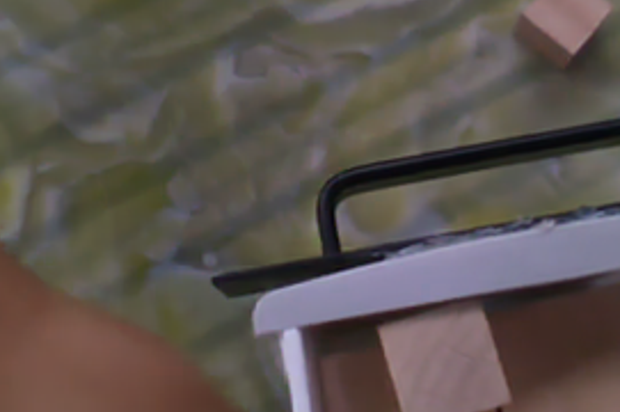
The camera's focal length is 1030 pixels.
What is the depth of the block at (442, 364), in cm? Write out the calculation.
True span ≈ 3.2 cm
Opposite edges: (393, 379), (496, 350)
Span in the image = sqrt((496 - 393)^2 + (379 - 350)^2) = 107 px
Distance from the camera = focal length * true span / span in the image = 1030 * 3.2 / 107 = 30.8 cm
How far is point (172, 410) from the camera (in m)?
0.302
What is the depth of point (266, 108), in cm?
48.6
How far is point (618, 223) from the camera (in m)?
0.306
